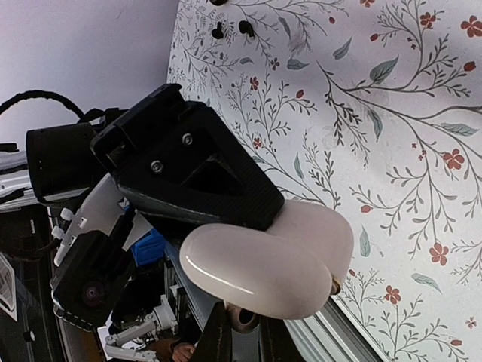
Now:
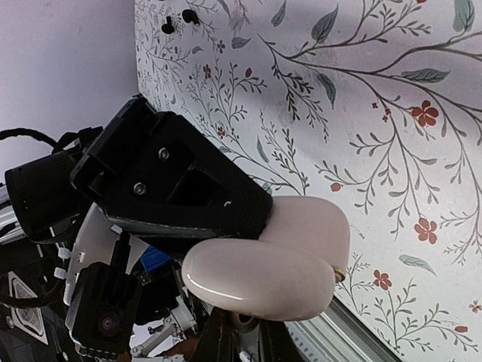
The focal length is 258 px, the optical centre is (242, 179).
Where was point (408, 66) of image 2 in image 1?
[447, 119]
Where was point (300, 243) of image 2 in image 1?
moved
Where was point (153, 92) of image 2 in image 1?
[183, 91]
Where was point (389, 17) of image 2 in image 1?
[440, 77]
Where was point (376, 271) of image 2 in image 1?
[388, 287]
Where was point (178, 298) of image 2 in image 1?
[162, 296]
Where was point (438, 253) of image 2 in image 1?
[446, 273]
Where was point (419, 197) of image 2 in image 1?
[438, 226]
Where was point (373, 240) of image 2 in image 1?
[391, 258]
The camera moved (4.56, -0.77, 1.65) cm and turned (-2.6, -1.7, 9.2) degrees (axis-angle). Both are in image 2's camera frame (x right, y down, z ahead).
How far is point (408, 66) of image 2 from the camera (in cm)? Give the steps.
Same point in image 1: (447, 119)
Lens distortion: too large to triangulate
Estimated depth ≈ 11.4 cm
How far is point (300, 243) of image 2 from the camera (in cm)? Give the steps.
Same point in image 1: it moved, so can't triangulate
Estimated depth ≈ 8.3 cm
